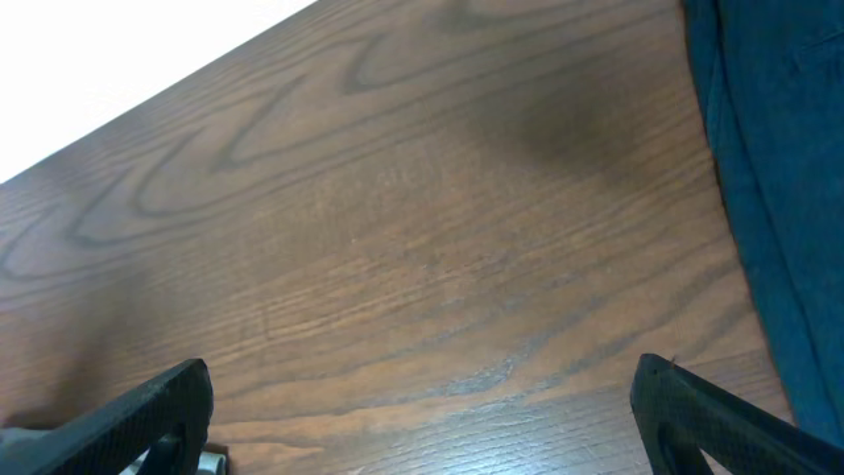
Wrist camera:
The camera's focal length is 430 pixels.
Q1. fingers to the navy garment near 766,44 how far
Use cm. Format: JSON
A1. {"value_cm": 27.5}

